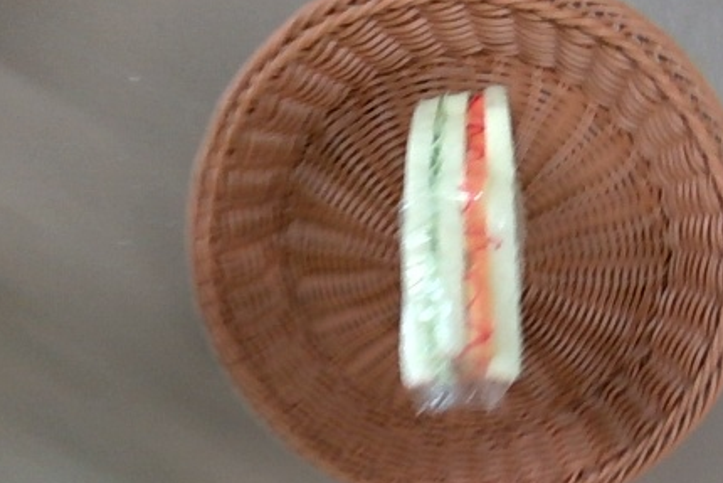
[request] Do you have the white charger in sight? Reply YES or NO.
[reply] NO.
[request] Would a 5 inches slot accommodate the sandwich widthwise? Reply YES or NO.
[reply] YES.
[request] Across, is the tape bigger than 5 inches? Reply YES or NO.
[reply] I can't find the tape in this picture.
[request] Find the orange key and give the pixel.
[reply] I can't answer that: there isn't an orange key in the photo.
